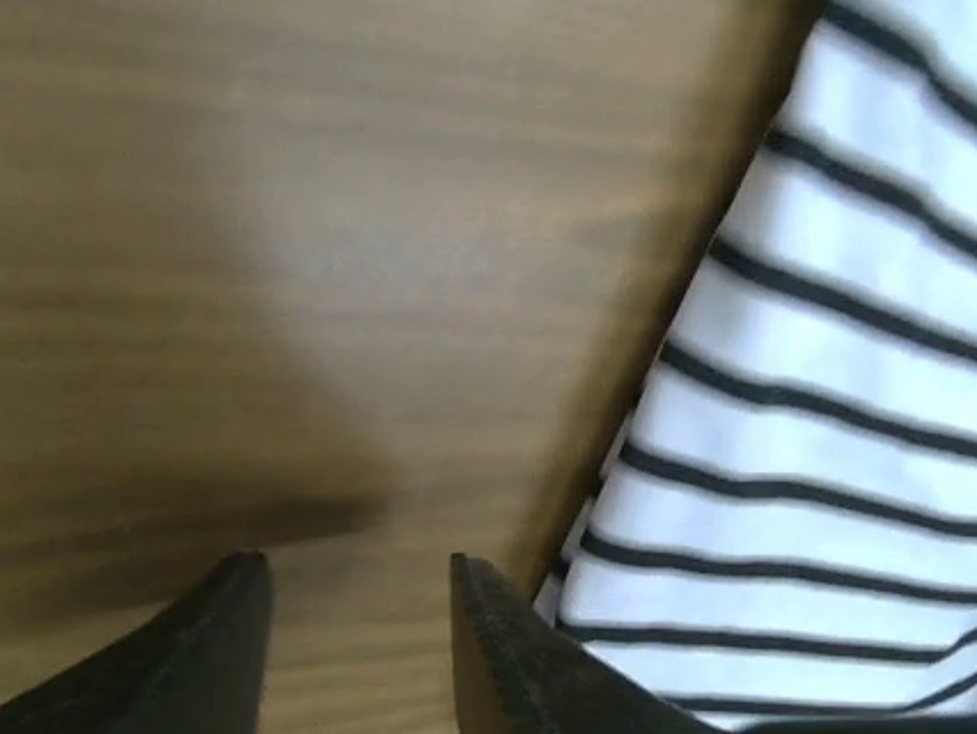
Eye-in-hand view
In 3D, how far are the fingertips from the striped cloth at pixel x=858, y=496 in cm?
Roughly 11.1 centimeters
